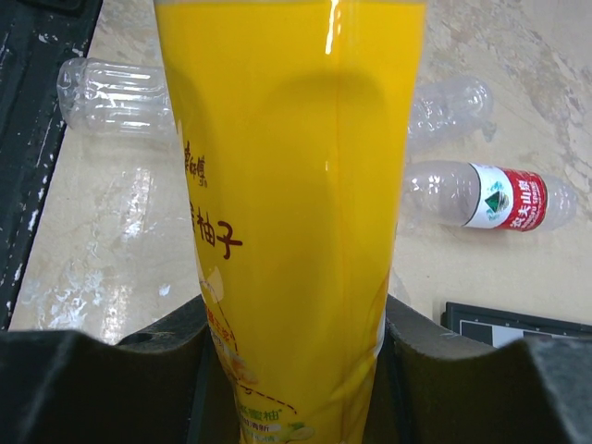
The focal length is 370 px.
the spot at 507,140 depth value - 452 millimeters
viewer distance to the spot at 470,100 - 379 millimeters
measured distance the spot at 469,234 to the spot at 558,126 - 230 millimeters
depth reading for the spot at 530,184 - 362 millimeters
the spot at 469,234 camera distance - 399 millimeters
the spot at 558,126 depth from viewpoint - 482 millimeters
